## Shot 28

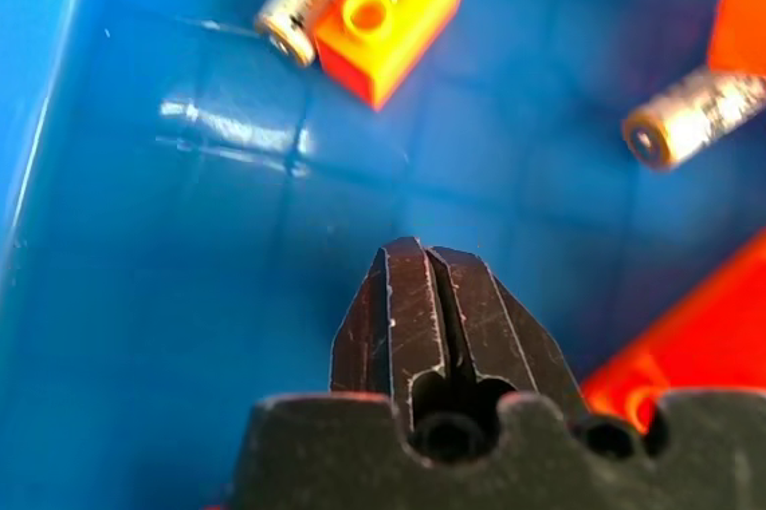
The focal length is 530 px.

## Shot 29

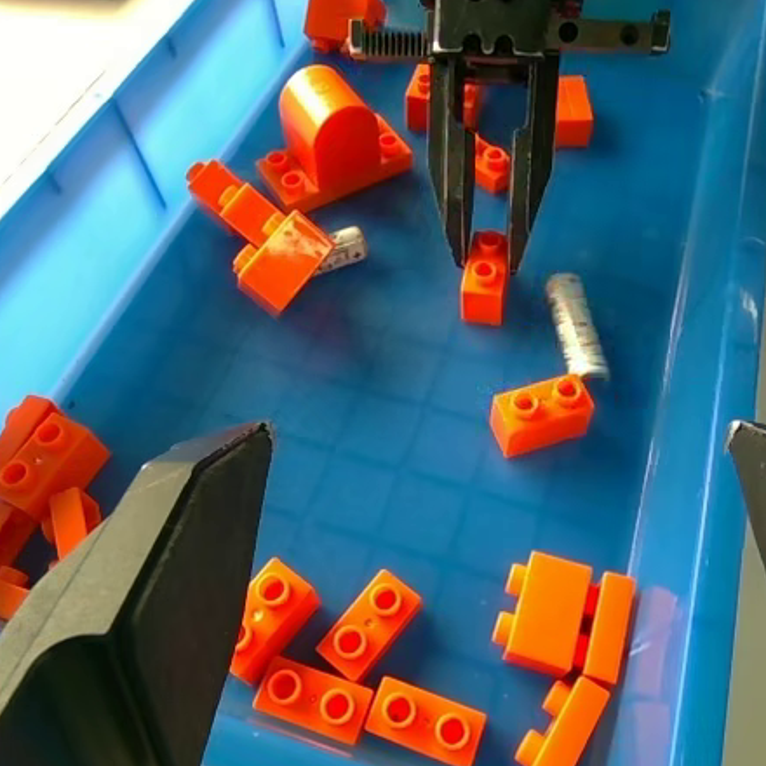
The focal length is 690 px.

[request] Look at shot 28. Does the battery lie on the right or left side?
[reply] right
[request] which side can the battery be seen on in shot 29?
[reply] right
